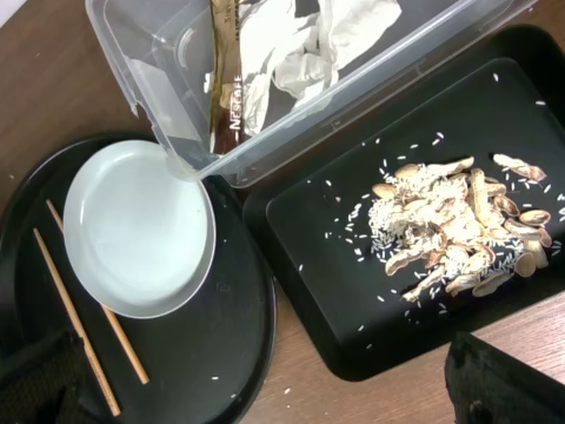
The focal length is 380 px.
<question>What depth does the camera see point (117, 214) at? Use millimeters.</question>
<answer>416 millimeters</answer>
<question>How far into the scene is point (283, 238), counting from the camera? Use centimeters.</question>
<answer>37.3 centimeters</answer>
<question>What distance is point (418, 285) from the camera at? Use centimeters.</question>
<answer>34.3 centimeters</answer>
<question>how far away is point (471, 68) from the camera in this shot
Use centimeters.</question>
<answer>32.7 centimeters</answer>
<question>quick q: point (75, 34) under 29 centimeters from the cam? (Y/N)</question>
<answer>N</answer>
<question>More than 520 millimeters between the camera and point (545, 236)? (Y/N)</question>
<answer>N</answer>
